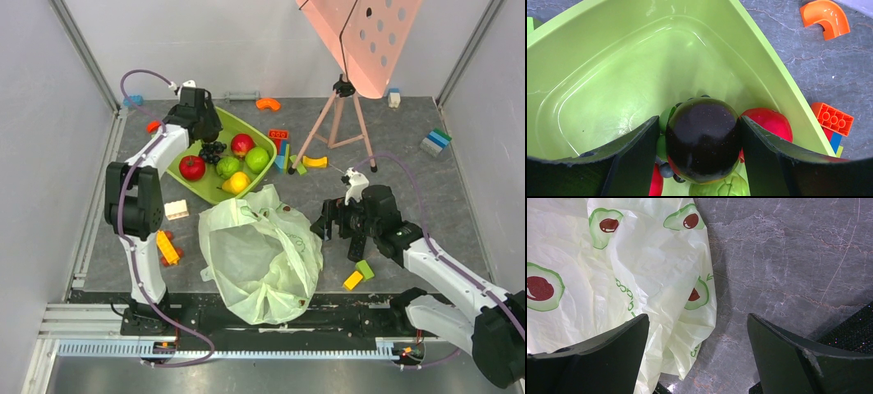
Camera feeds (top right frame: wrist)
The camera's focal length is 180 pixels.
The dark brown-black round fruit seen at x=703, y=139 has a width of 5 cm.
